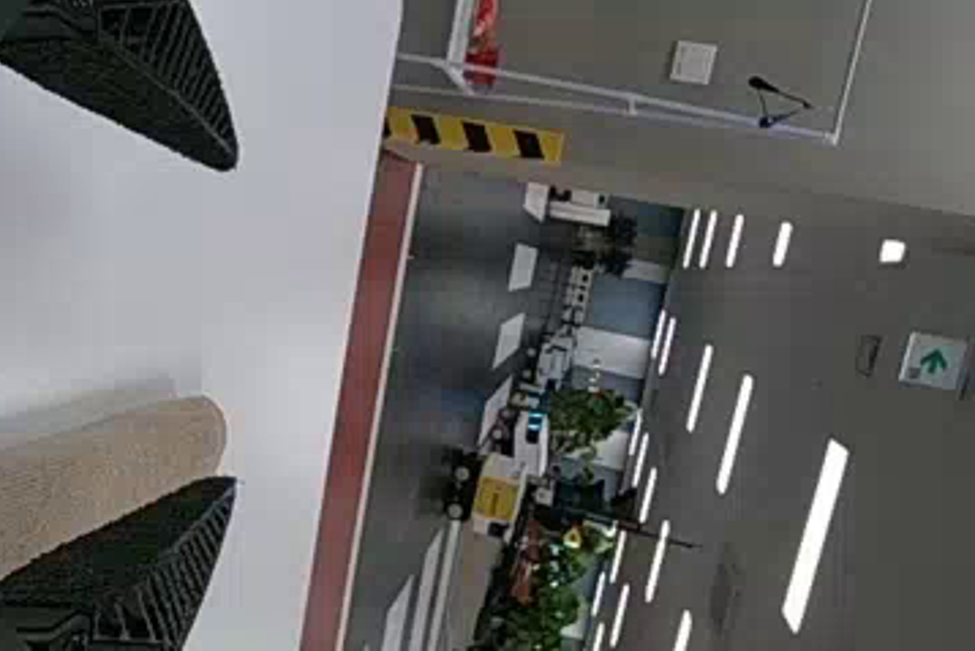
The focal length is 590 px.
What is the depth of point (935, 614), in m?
2.515
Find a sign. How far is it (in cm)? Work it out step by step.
Pixel: (938, 355)
Endpoints: (930, 384), (937, 336)
Size in pixels = √((937 - 930)² + (384 - 336)²) = 49 px
True size ≈ 21.8 cm
Depth = focal length × true size / size in pixels = 590 × 21.8 / 49 = 262.5 cm
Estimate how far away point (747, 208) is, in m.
2.357
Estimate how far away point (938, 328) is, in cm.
293.5
